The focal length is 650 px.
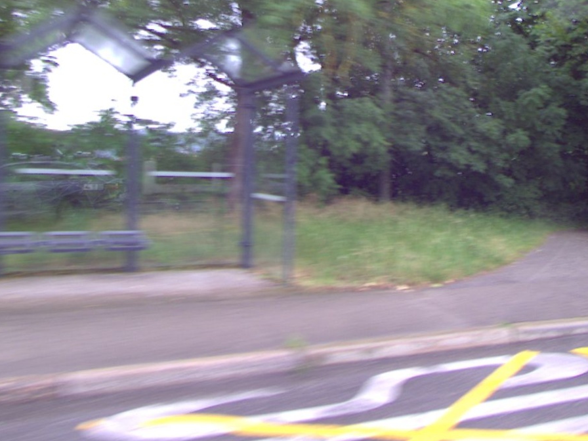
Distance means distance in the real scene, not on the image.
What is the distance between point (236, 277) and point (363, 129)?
23.2 feet

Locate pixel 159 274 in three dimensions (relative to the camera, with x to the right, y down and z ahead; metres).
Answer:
(-1.60, 0.62, 7.83)

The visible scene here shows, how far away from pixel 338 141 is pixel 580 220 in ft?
36.5

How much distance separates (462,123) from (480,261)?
9.61 meters

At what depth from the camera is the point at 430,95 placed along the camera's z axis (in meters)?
15.8

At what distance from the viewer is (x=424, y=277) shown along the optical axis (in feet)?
25.2

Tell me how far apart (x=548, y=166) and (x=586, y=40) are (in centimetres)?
486

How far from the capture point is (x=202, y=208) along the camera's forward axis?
40.8ft

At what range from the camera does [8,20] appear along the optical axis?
10.5 meters

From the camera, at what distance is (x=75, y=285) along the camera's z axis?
23.1 feet

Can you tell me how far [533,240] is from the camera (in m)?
11.8

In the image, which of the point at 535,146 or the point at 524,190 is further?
the point at 535,146

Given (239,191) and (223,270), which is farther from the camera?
(239,191)

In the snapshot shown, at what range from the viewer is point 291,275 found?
7.52 metres

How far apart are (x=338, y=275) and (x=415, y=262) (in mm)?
932

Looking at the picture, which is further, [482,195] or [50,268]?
[482,195]

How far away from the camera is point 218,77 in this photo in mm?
12538

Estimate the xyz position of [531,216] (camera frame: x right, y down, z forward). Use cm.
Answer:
(673, -13, 1843)

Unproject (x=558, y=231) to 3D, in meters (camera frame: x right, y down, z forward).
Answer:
(6.19, 0.24, 15.28)

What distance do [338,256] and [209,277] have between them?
160 centimetres

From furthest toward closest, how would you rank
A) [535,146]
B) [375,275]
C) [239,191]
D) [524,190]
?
[535,146] → [524,190] → [239,191] → [375,275]

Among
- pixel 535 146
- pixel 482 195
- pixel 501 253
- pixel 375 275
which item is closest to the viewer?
pixel 375 275

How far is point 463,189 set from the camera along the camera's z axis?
19991 mm
